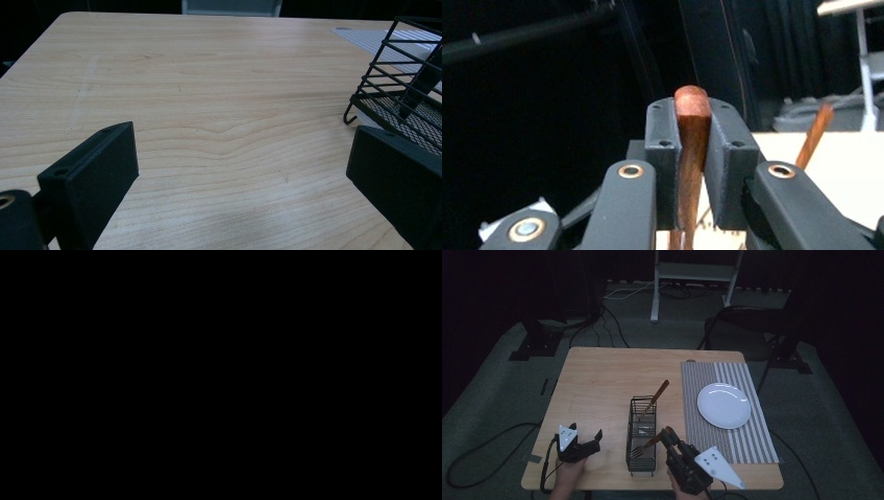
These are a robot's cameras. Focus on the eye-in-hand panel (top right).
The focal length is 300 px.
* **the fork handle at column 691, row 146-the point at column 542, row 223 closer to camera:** the point at column 542, row 223
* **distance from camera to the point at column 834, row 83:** 2.1 m
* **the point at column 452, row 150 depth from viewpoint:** 1.0 m
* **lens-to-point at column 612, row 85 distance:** 1.5 m
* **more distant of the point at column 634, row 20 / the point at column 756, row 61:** the point at column 756, row 61
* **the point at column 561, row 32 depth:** 1.3 m
